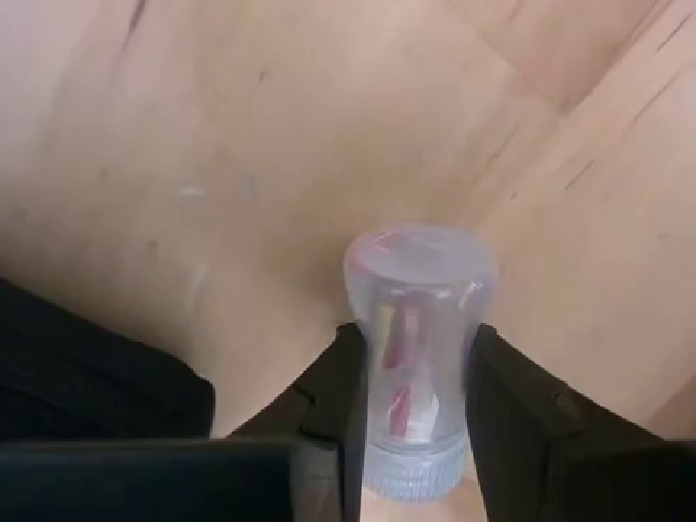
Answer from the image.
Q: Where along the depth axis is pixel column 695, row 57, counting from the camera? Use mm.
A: 111 mm or so.
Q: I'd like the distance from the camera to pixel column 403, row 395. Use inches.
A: The depth is 3.8 in.
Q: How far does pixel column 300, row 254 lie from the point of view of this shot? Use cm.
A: 11.5 cm from the camera.
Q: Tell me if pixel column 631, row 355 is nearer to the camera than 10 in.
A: yes
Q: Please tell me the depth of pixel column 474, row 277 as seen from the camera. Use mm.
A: Depth: 91 mm.
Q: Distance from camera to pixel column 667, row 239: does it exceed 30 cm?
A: no
